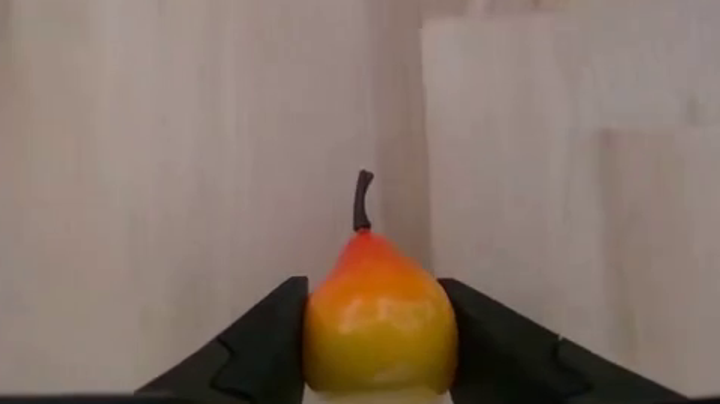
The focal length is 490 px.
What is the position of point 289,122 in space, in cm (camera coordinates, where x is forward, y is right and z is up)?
(13.6, -2.0, 2.2)

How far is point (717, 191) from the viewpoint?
0.14 metres

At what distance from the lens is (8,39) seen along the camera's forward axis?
0.14 metres

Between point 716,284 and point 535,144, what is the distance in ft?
0.20

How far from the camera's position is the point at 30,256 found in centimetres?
12.9

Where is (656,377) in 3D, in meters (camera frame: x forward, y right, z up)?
(0.132, 0.079, -0.047)

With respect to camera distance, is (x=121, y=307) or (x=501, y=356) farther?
(x=121, y=307)

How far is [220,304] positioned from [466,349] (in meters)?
0.07

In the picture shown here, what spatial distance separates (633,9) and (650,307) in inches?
3.27

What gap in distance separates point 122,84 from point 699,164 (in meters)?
0.16

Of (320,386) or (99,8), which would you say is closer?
(320,386)

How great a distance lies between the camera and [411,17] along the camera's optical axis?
0.14m

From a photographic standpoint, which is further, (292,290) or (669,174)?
(669,174)

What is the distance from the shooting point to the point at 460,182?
0.14 metres

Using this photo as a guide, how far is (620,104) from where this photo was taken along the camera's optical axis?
0.459 ft

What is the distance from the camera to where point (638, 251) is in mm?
136

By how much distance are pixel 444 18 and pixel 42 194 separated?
0.12m

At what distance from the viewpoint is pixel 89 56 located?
0.14 meters

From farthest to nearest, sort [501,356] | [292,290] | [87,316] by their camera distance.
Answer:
[87,316] > [292,290] > [501,356]

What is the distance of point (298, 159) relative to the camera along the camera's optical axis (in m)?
0.14

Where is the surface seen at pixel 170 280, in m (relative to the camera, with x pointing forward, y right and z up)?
(0.130, -0.052, -0.021)

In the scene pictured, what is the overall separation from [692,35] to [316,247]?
121 millimetres

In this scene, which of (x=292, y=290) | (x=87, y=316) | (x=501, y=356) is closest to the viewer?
(x=501, y=356)
